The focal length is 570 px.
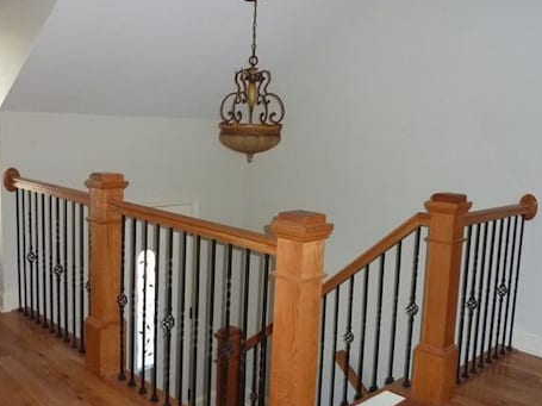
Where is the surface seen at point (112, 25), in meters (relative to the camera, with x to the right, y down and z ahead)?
(-0.95, -1.06, 3.38)

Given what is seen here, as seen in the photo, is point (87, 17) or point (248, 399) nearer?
point (87, 17)

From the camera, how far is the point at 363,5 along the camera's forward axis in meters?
4.20

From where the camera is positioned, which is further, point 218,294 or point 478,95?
point 218,294

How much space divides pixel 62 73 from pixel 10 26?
42cm

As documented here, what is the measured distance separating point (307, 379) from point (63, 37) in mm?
2424

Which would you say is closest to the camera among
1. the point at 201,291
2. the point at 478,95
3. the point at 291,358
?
the point at 291,358

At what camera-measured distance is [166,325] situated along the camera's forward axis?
2.67 metres

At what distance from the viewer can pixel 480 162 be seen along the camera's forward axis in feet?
12.3

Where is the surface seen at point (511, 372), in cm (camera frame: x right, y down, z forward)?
(139, 98, 331)

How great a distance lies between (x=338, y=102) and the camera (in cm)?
450

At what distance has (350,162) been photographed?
4.49 metres

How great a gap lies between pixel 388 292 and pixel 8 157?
291cm

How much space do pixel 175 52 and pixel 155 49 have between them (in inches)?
6.5

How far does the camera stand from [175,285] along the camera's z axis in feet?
17.2

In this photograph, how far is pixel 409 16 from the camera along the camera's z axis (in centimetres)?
401

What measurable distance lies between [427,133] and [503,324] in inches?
53.9

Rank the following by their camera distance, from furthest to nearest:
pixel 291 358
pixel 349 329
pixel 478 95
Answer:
pixel 478 95 → pixel 349 329 → pixel 291 358

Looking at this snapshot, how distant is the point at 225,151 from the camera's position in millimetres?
5261

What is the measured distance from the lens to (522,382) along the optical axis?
3.17 meters

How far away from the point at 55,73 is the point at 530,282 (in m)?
3.29

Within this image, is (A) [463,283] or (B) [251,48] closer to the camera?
(A) [463,283]

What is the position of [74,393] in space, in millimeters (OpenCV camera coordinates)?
(-984, 953, 2820)
